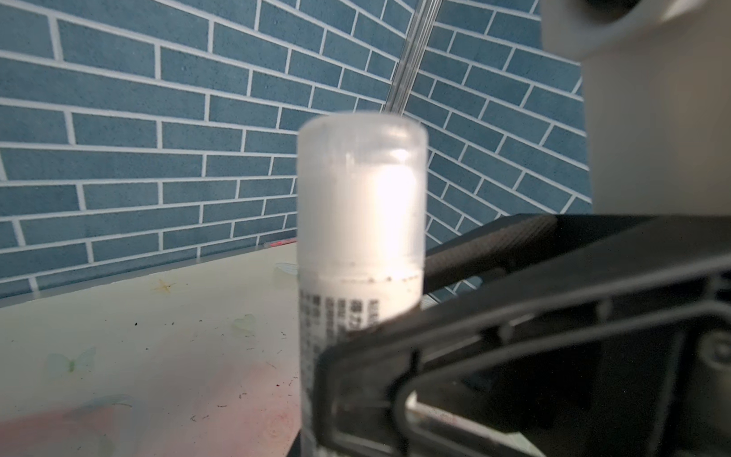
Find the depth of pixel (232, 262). 21.3 in.
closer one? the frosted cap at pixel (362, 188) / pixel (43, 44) The frosted cap at pixel (362, 188).
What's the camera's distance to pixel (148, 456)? 10.3 in.
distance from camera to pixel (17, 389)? 10.7 in.
